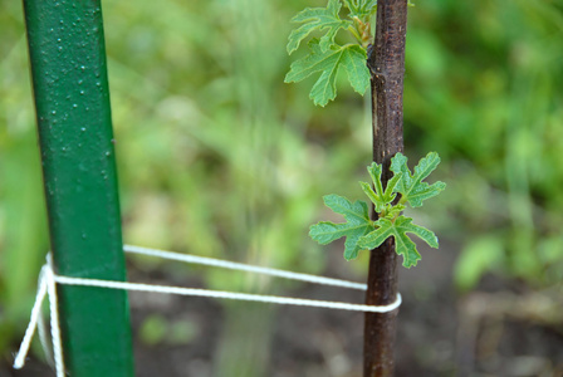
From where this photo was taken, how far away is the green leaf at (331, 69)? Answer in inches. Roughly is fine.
Roughly 20 in
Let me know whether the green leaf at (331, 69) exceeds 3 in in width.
No
